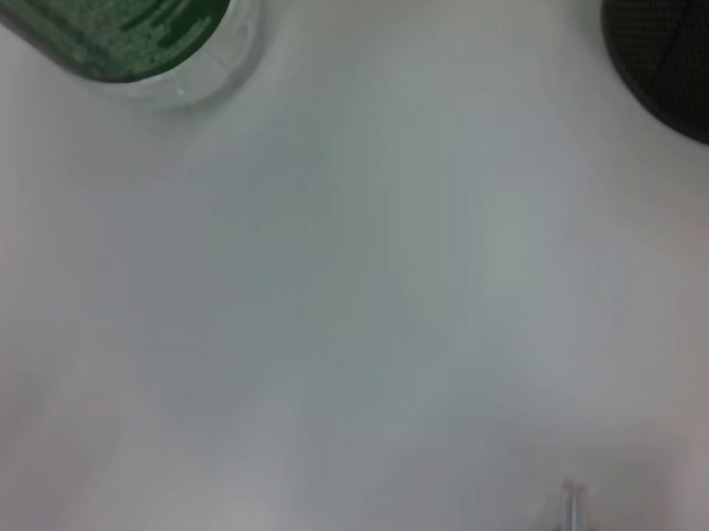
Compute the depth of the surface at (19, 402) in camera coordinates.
About 8.8 inches.
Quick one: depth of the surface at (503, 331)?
Somewhere near 7.9 inches.
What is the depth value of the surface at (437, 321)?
Around 8.1 inches.
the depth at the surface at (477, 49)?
Depth: 8.4 inches.
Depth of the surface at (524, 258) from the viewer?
Somewhere near 8.0 inches.
